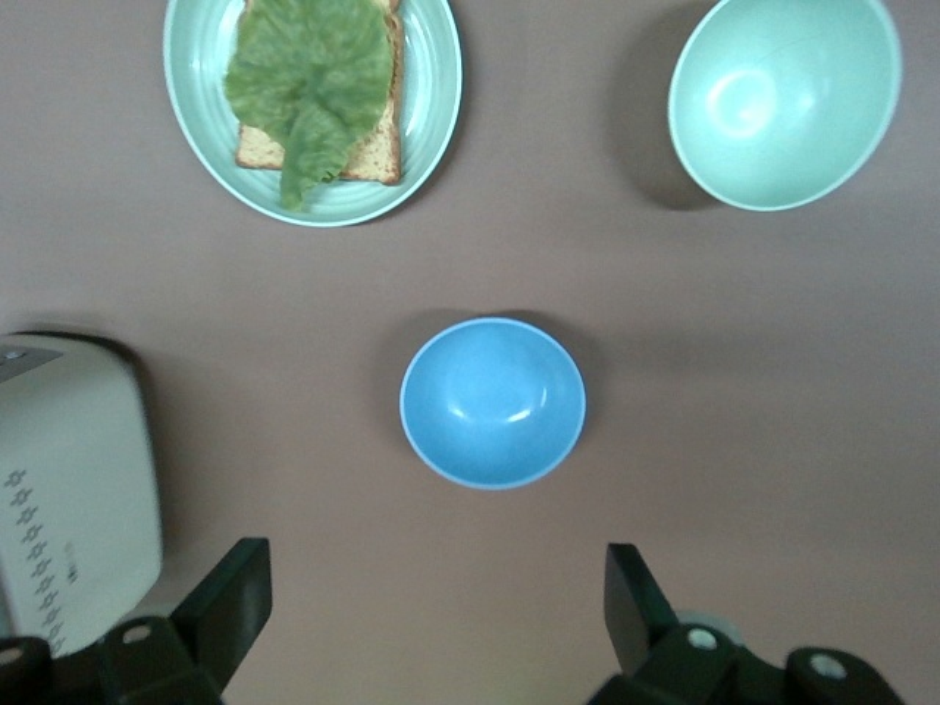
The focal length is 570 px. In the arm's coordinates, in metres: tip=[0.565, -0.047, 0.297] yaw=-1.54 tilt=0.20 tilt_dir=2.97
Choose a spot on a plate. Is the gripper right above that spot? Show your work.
Plate: at (200, 28)
Where the gripper would land: (475, 336)
Gap right in the image ≈ -0.180 m
Gap up in the image ≈ 0.217 m
Image right, in the arm's axes = (cos(yaw), sin(yaw)) = (cos(-1.54), sin(-1.54)) = (0.031, -1.000)
Image up, in the arm's axes = (-sin(yaw), cos(yaw)) = (1.000, 0.031)
Move = gap right × image right + gap up × image up = -0.180 × (0.031, -1.000) + 0.217 × (1.000, 0.031) = (0.211, 0.187) m
Goal = tip + move = (0.565, -0.047) + (0.211, 0.187) = (0.776, 0.140) m
Distance to move = √(0.211² + 0.187²) = 0.282 m
Lined up (within 0.02 m)? 0.282 ≥ 0.02, so no
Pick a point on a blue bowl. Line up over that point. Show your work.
Blue bowl: at (491, 404)
Where the gripper would land: (475, 336)
Gap right in the image ≈ 0.011 m
Gap up in the image ≈ -0.060 m
Image right, in the arm's axes = (cos(yaw), sin(yaw)) = (cos(-1.54), sin(-1.54)) = (0.031, -1.000)
Image up, in the arm's axes = (-sin(yaw), cos(yaw)) = (1.000, 0.031)
Move = gap right × image right + gap up × image up = 0.011 × (0.031, -1.000) + (-0.060) × (1.000, 0.031) = (-0.060, -0.013) m
Goal = tip + move = (0.565, -0.047) + (-0.060, -0.013) = (0.505, -0.060) m
Distance to move = √((-0.060)² + (-0.013)²) = 0.061 m
Lined up before moving (within 0.02 m)? 0.061 ≥ 0.02, so no
